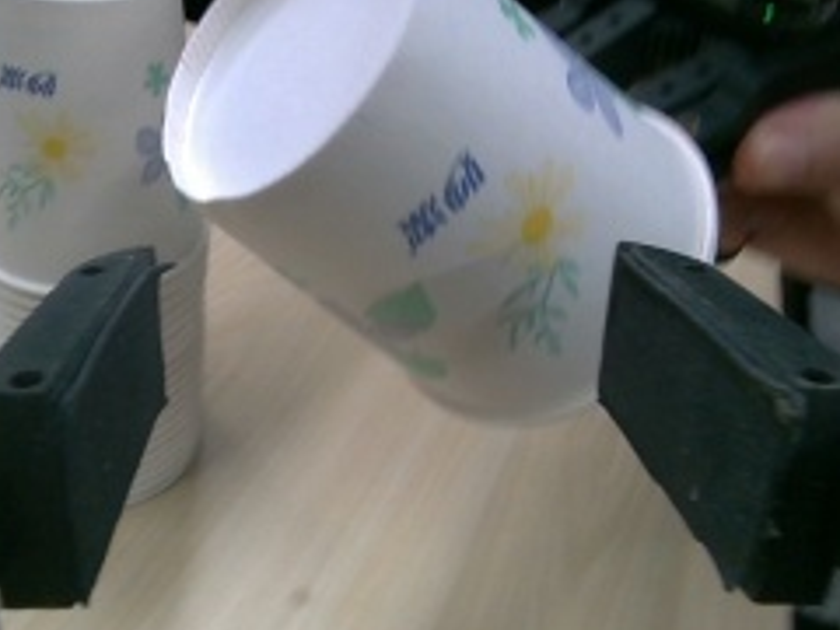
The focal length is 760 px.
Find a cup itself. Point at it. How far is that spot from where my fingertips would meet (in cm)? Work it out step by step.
Where the fingertips would meet: at (376, 299), depth ≈ 11.4 cm
Cup itself: at (407, 145), depth ≈ 10.3 cm
Forward = object depth - fingertip depth = 10.3 - 11.4 = -1.1 cm
Right of the fingertips ≈ 0.3 cm
Down from the fingertips ≈ -2.1 cm
Total distance = √(forward² + right² + down²) = √((-1.1)² + 0.3² + (-2.1)²) = 2.4 cm
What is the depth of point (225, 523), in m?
0.270
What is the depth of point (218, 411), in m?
0.311
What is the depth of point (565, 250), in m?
0.120
